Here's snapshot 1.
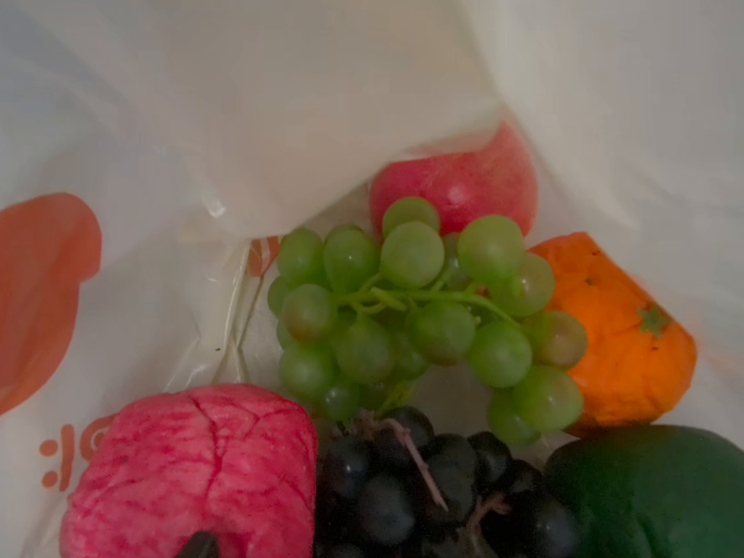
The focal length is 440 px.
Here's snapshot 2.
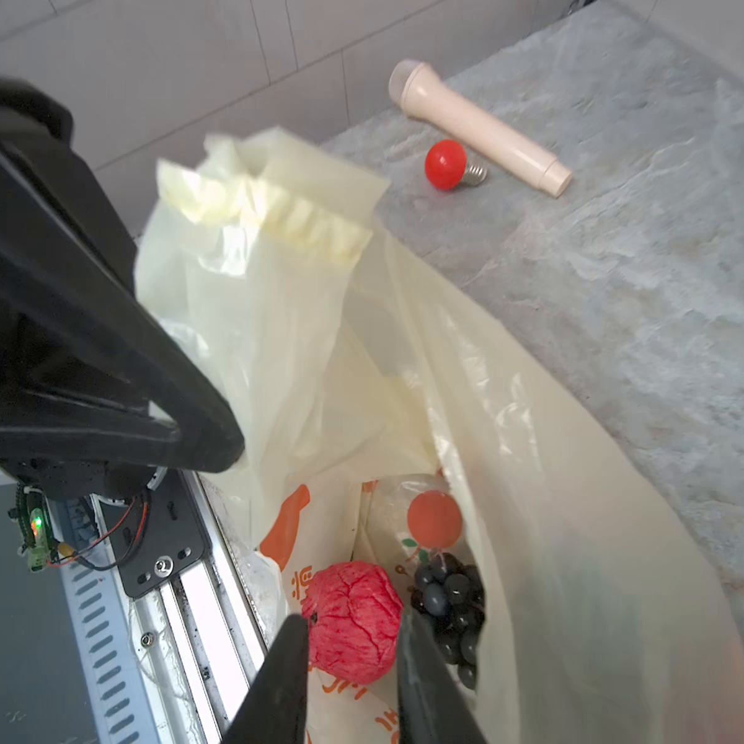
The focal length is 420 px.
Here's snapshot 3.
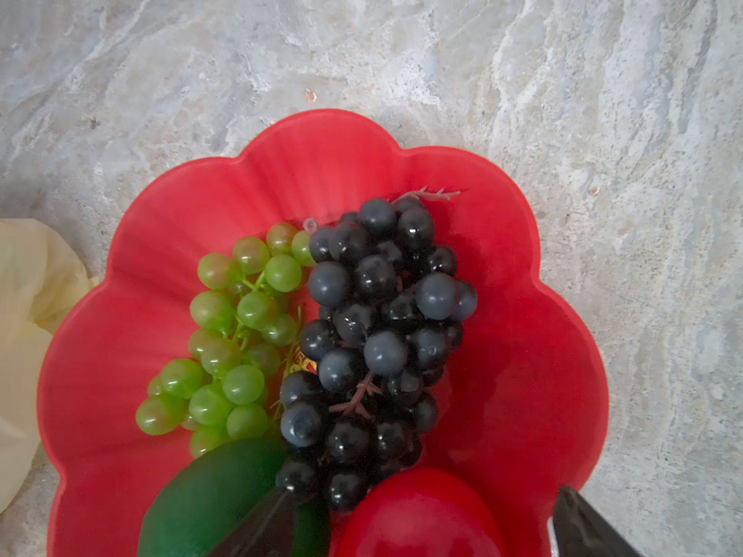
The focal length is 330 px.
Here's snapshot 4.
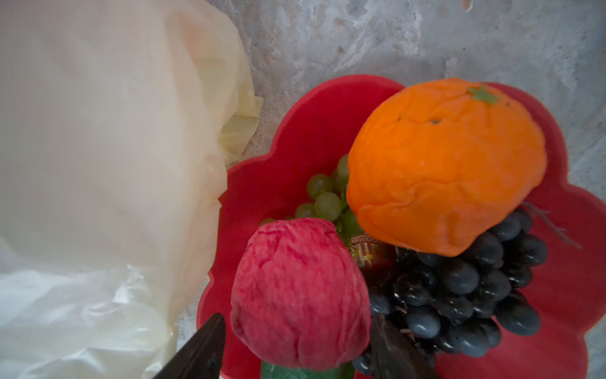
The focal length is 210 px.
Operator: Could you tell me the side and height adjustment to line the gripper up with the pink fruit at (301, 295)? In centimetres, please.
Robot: Slide 0.2 cm right and 1.6 cm up.
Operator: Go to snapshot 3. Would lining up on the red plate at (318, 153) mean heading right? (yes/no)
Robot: No.
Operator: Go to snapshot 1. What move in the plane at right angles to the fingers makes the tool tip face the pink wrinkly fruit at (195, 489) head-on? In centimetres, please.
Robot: 3.1 cm left and 0.7 cm up in the tool frame.
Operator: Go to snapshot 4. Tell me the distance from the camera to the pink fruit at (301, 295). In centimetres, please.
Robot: 8.7 cm.
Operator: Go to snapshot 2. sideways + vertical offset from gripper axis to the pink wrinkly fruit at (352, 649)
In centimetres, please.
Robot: 0.2 cm right and 15.9 cm down should do it.
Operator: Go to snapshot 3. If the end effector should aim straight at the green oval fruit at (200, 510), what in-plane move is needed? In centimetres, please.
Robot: Move 7.9 cm left and 2.5 cm down to align with the green oval fruit at (200, 510).
